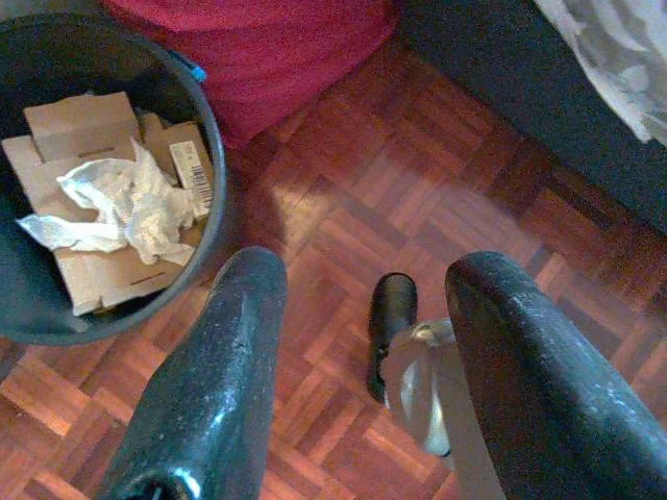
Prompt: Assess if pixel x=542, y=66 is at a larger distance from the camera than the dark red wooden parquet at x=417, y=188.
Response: no

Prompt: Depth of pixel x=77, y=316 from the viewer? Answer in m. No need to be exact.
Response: 0.44 metres

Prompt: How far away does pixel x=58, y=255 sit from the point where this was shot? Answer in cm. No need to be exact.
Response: 48 centimetres

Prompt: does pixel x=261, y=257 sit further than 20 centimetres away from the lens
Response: no

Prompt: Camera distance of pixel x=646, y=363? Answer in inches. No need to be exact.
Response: 26 inches

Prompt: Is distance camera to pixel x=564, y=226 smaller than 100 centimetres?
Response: yes

